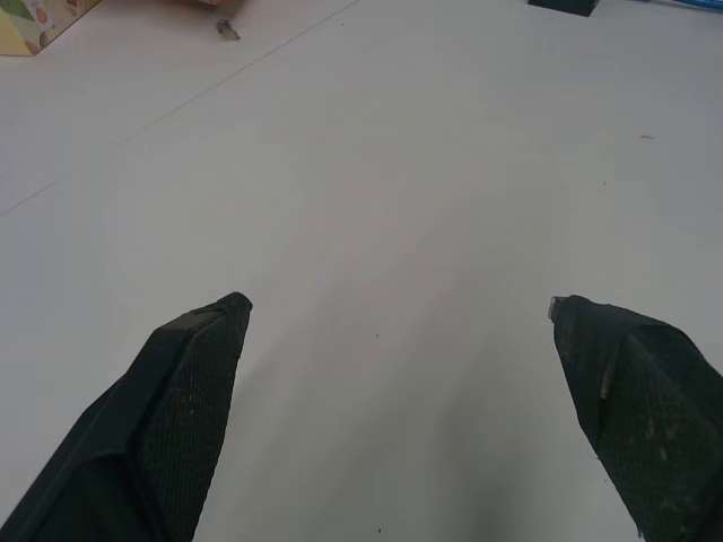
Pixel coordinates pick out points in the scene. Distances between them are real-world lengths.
Input: How far from pixel (688, 349) is pixel (294, 492)?
Output: Around 9.7 cm, point to point.
Input: Please verify whether the lens is less than 30 cm from pixel (478, 442). Return a boolean.
Output: True
Input: Give me the depth of pixel (688, 349).
Output: I'd estimate 6.8 cm.
Input: Distance of pixel (491, 475) from camera < 24 cm? Return a boolean.
Output: True
Input: Can you tell how far pixel (428, 220) is from the camera?
Output: 19.8 cm.
